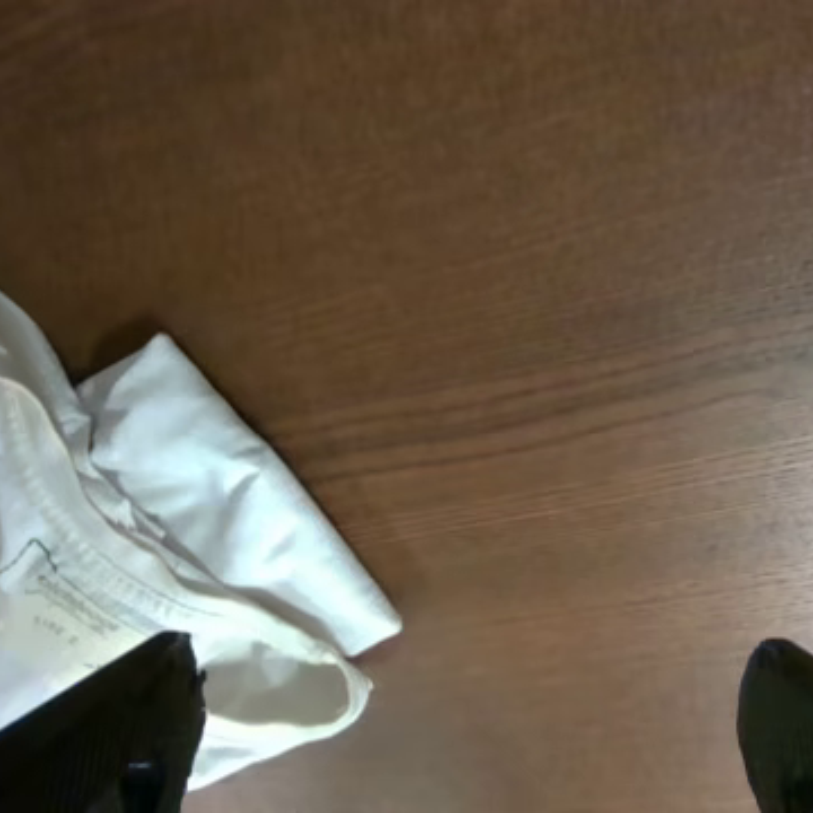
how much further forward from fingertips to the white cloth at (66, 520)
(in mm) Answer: around 154 mm
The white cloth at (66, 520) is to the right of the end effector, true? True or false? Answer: false
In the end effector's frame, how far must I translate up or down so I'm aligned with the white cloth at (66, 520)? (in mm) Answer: down: 80 mm
